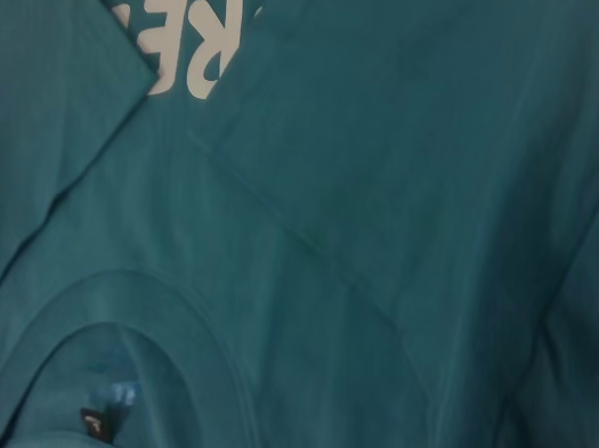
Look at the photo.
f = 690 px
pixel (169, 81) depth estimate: 0.328 metres
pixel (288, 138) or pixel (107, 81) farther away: pixel (107, 81)
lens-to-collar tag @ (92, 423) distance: 0.312 metres
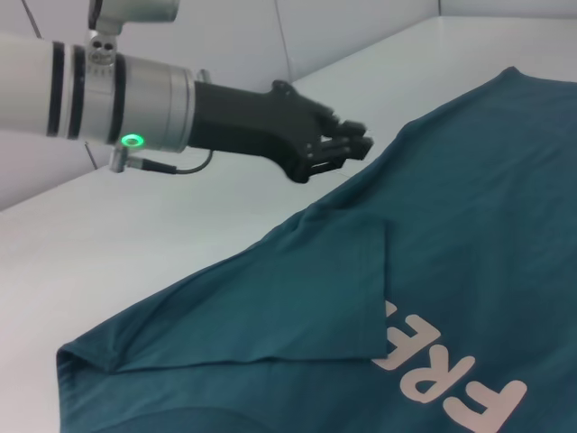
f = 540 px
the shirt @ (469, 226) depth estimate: 0.494 metres
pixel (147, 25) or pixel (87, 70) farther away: pixel (147, 25)
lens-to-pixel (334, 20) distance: 1.032 metres
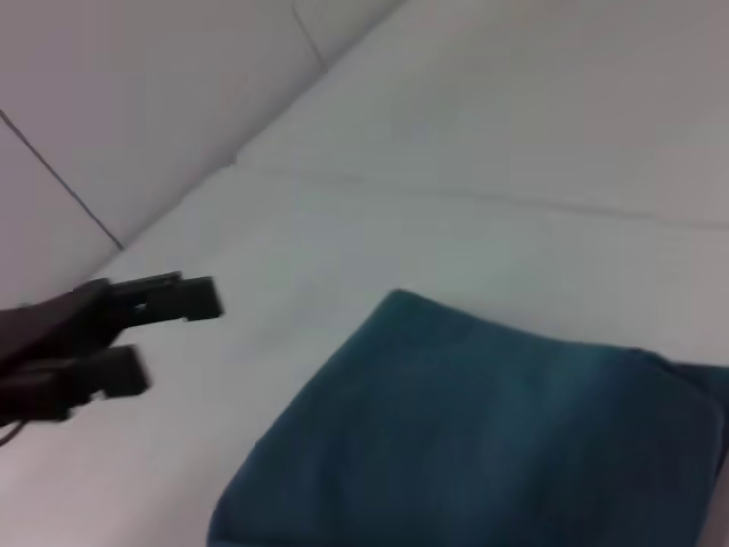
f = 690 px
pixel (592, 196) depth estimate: 0.506 metres
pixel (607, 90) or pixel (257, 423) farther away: pixel (607, 90)
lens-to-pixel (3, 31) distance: 0.756 metres
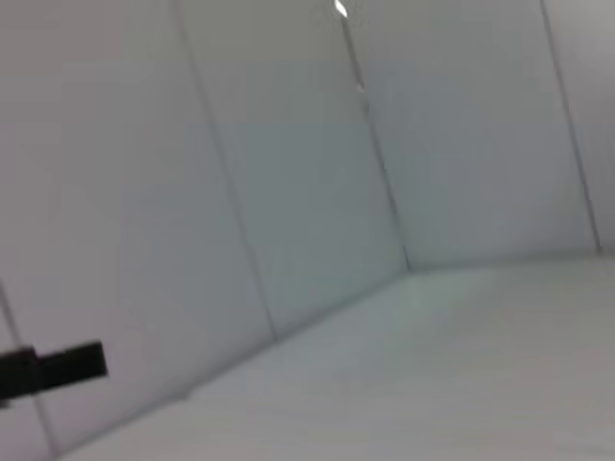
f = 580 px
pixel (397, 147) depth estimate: 1.201 metres
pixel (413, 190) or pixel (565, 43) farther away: pixel (413, 190)
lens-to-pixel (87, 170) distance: 0.806 metres
